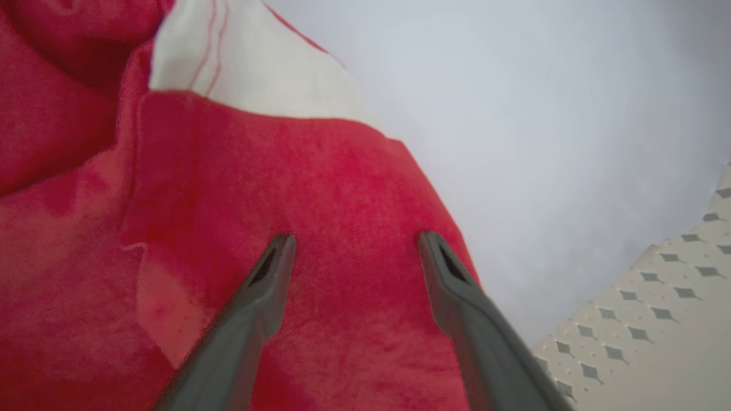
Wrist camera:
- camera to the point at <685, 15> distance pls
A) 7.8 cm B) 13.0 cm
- B)
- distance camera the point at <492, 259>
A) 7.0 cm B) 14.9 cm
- B)
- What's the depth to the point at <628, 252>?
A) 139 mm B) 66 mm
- A)
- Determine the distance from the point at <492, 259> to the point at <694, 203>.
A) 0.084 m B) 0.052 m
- A)
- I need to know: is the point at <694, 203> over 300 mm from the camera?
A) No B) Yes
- A)
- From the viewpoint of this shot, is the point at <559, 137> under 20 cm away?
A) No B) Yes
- B)
